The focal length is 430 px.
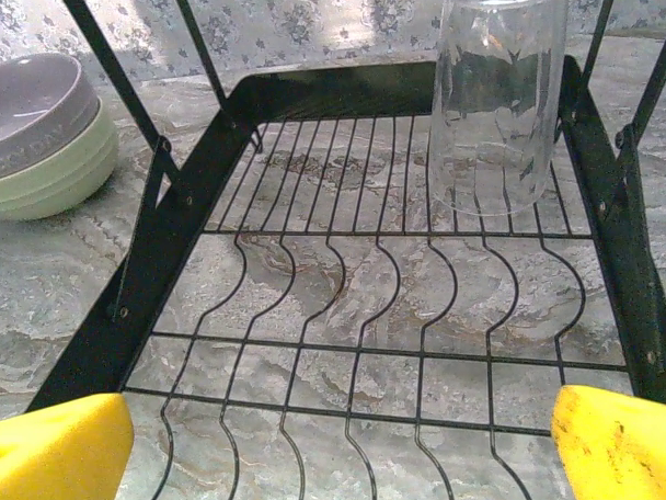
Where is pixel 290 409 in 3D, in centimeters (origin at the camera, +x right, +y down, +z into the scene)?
(-2.5, 9.4, 25.2)

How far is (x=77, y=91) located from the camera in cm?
36.6

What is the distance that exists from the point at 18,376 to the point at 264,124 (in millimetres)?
316

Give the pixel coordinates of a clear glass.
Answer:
(497, 95)

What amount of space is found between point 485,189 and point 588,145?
75mm

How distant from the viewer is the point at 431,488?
8.43 inches

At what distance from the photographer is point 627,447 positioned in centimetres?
7.1

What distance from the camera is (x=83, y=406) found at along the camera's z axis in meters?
0.083

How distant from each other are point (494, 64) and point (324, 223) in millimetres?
173

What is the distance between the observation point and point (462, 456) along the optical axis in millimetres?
221

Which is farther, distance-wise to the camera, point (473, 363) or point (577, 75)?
point (577, 75)

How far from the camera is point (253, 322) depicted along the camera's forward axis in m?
0.299

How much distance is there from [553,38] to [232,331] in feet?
0.853

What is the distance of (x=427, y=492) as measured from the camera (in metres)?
0.213

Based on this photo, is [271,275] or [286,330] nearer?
[286,330]

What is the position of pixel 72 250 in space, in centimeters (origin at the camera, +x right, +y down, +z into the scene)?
(-23.4, 0.1, 38.4)

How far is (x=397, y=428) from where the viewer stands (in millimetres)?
236

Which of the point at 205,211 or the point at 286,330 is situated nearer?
the point at 286,330
